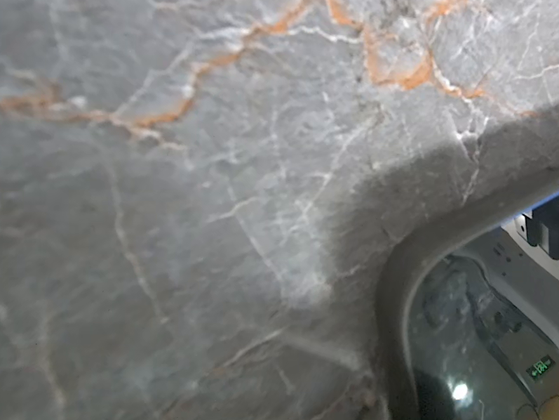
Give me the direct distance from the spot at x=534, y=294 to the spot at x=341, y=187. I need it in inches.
2 inches.
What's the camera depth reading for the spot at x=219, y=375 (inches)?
4 inches.
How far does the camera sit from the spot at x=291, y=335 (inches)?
4 inches.
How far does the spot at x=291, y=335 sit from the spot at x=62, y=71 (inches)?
2 inches.
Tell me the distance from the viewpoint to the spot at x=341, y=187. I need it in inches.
4 inches.
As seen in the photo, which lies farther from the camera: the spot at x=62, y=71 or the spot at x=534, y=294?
The spot at x=534, y=294.
